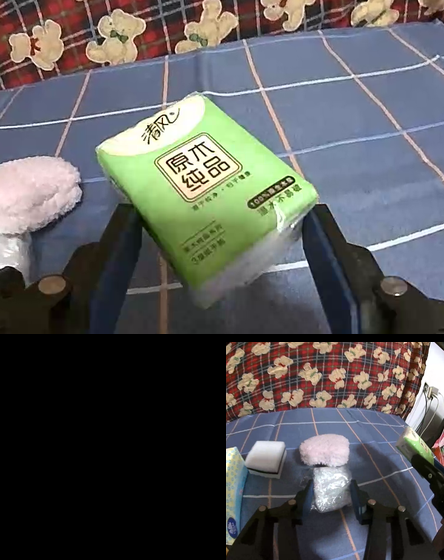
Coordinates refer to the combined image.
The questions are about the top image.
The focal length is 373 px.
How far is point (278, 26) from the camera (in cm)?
42.5
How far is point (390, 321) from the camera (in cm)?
6.6
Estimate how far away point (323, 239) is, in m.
0.096
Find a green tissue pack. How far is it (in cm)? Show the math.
Location: (210, 190)
Opposite edges: (148, 232), (267, 147)
Size in the image = sqrt((267 - 148)^2 + (232 - 147)^2) = 146 px
Actual size: about 4.8 cm
Distance from the camera = focal length * actual size / size in the image = 373 * 4.8 / 146 = 12.3 cm
